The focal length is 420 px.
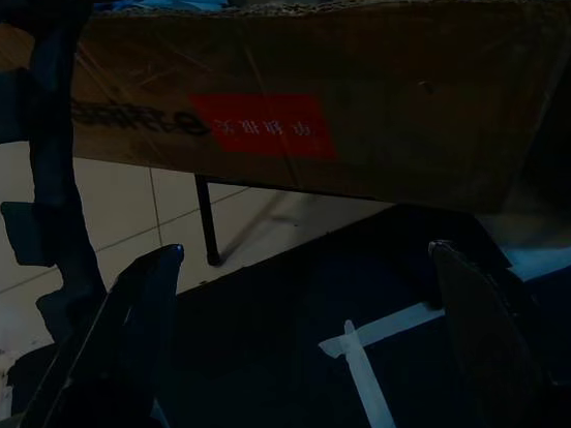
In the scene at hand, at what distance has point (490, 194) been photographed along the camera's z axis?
29.9 cm

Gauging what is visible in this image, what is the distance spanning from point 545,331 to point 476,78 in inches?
6.93

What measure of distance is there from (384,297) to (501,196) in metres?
0.458

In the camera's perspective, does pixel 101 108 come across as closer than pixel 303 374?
Yes

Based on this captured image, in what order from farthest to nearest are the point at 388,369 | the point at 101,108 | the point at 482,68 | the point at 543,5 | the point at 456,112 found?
1. the point at 388,369
2. the point at 101,108
3. the point at 456,112
4. the point at 482,68
5. the point at 543,5

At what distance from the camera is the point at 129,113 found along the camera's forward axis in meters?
0.346

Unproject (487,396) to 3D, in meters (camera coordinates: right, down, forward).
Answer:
(0.038, 0.034, 0.080)

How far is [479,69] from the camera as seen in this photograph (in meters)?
0.207

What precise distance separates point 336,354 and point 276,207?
0.329 metres

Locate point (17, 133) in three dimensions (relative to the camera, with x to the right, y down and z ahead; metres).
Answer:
(-0.124, -0.037, 0.187)

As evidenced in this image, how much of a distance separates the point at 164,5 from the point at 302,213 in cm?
60.4

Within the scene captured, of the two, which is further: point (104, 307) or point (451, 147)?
point (451, 147)

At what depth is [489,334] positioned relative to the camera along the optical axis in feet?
0.262

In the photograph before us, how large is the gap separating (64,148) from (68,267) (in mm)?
63

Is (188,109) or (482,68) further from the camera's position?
(188,109)

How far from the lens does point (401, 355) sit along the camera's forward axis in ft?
2.198

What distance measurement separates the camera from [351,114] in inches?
10.48

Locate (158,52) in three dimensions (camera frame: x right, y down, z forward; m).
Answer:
(-0.083, -0.106, 0.264)

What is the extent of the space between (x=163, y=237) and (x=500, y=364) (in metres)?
0.895

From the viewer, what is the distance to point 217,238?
88.1 centimetres

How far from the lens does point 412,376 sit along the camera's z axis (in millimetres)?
651

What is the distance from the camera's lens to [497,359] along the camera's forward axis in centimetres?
7.7

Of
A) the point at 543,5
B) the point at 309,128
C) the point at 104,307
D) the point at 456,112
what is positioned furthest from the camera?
the point at 309,128
